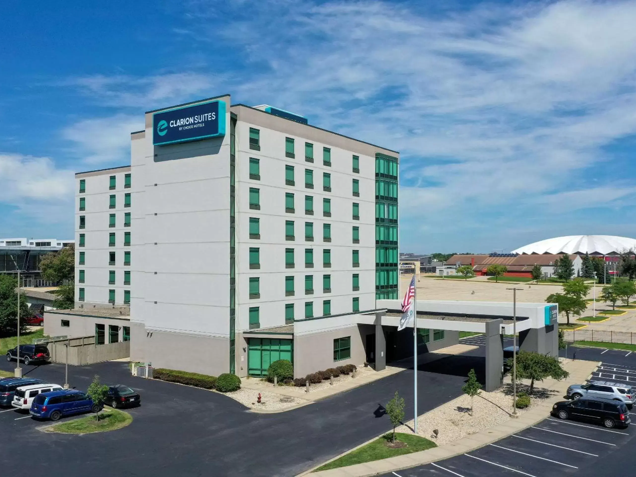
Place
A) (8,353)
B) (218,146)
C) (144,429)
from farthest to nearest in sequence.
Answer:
(8,353) → (218,146) → (144,429)

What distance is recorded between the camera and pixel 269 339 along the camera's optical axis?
49964mm

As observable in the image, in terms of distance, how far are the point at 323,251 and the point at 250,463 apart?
32.4 meters

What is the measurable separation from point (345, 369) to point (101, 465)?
1083 inches

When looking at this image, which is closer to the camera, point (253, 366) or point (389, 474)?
point (389, 474)

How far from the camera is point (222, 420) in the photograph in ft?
120

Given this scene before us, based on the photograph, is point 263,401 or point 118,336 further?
point 118,336

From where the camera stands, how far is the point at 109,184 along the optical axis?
75028 millimetres

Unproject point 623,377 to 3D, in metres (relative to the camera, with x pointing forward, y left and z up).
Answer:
(52.40, -30.59, -13.84)

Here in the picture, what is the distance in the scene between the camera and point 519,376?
1702 inches

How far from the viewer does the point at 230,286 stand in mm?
48814

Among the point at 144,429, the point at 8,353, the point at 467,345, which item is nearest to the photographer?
the point at 144,429

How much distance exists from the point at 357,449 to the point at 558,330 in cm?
3814

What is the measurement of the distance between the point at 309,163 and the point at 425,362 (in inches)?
1018

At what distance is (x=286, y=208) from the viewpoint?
54.4m

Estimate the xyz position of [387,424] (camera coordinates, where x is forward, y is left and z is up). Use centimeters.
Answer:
(3602, -482, -1290)

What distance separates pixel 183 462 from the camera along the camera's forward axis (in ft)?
93.4

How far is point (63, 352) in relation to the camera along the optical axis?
189 ft

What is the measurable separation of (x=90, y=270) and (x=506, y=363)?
2353 inches

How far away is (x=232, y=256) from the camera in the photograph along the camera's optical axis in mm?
49159

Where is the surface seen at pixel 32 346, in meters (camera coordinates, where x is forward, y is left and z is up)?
(56.57, 31.42, -11.89)

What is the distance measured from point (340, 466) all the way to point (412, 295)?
40.1 feet

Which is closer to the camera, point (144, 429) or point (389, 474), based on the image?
point (389, 474)
